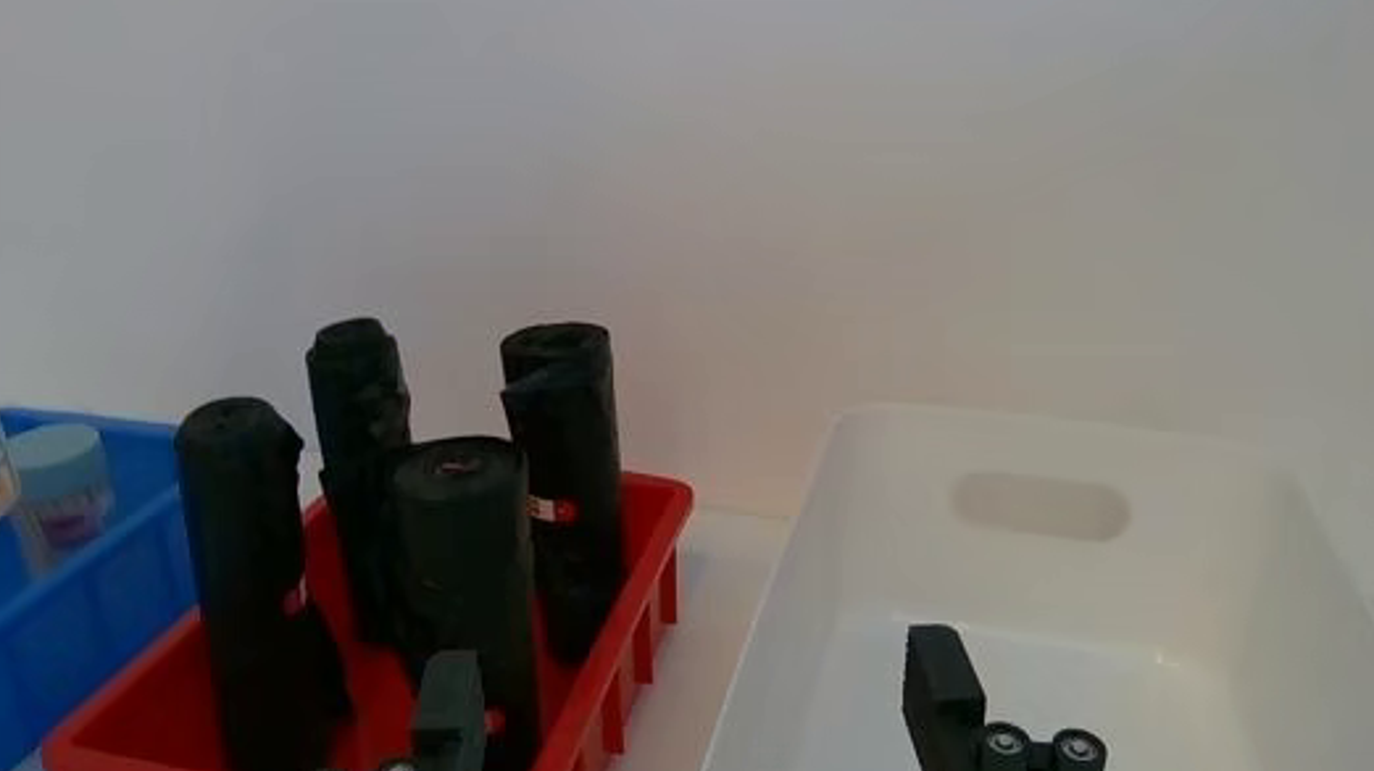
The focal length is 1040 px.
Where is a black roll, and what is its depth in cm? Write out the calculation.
Position in the image: (280, 682)
Edges: (201, 602), (305, 584)
Span in the image = sqrt((305 - 201)^2 + (602 - 584)^2) = 106 px
True span ≈ 3.7 cm
Distance = focal length * true span / span in the image = 1040 * 3.7 / 106 = 36.3 cm
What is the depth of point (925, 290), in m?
0.545
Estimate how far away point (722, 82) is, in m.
0.533
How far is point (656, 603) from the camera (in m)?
0.485
